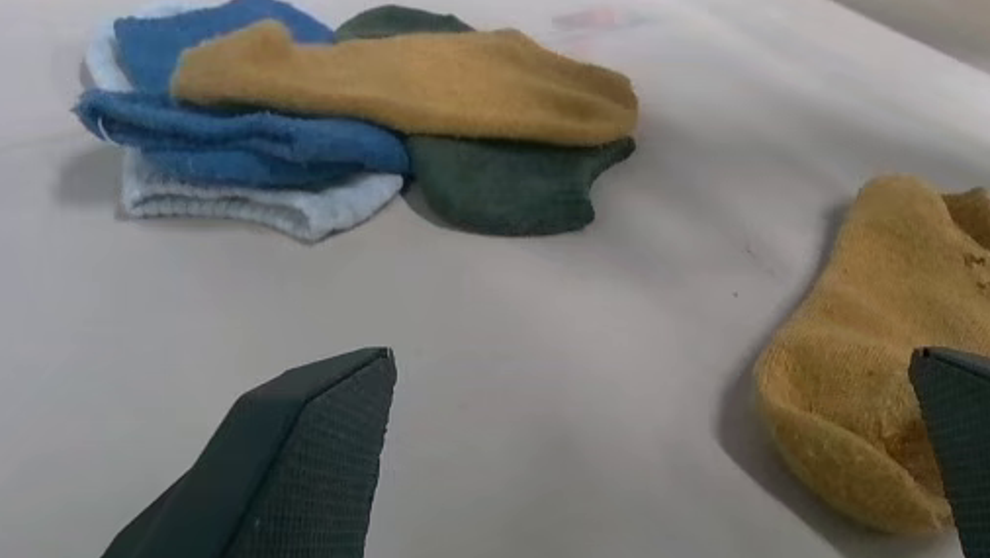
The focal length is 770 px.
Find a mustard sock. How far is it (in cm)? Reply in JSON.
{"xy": [494, 87], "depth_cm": 29.6}
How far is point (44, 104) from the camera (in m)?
0.30
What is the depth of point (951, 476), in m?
0.10
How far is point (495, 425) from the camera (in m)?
0.19
